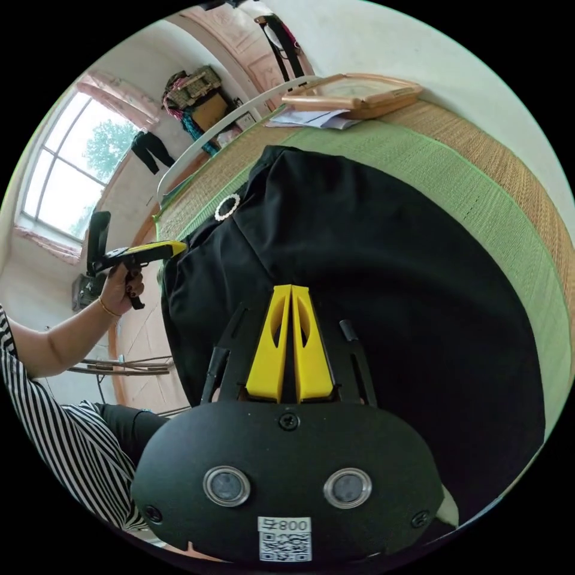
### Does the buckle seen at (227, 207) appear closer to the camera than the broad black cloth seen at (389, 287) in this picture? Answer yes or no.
no

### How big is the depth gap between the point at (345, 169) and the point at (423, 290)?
0.086 metres

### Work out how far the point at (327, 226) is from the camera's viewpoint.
0.249 metres

